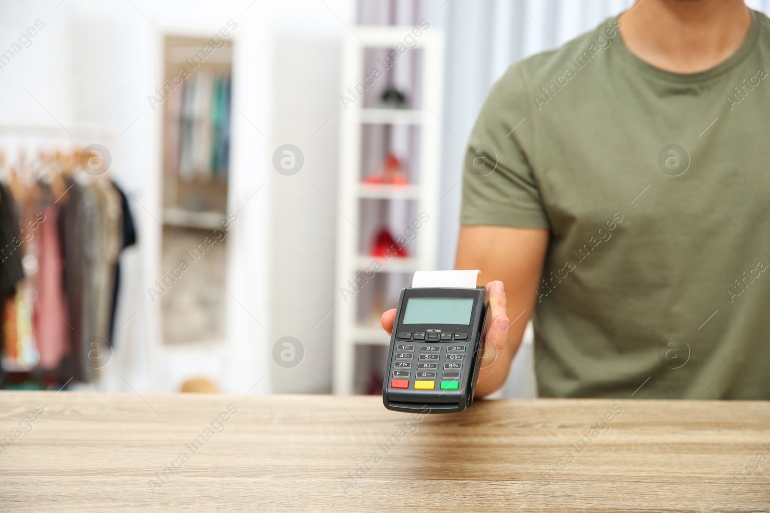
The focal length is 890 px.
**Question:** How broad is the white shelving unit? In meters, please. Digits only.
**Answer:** 0.46

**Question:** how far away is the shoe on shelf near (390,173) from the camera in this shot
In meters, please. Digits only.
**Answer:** 4.18

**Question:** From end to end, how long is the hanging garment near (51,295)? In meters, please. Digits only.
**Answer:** 0.67

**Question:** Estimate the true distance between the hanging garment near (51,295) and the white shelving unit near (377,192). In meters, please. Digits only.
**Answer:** 1.49

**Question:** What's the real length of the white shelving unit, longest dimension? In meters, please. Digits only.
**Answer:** 1.70

